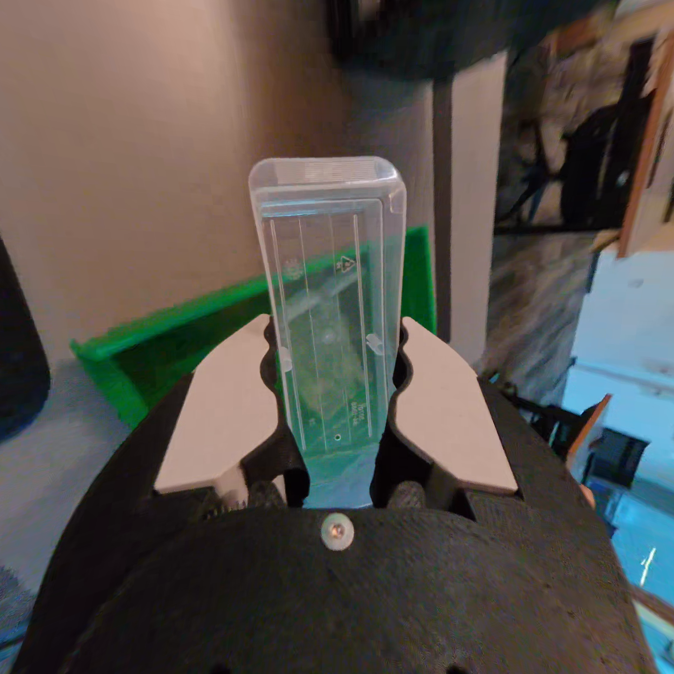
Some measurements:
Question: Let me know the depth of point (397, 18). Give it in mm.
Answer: 221

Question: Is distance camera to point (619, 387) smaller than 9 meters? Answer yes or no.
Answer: yes

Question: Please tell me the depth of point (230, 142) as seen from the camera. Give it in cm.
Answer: 24.7

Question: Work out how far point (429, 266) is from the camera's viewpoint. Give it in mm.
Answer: 294

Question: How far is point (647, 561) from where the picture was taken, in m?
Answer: 3.662

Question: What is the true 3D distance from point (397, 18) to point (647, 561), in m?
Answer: 6.132

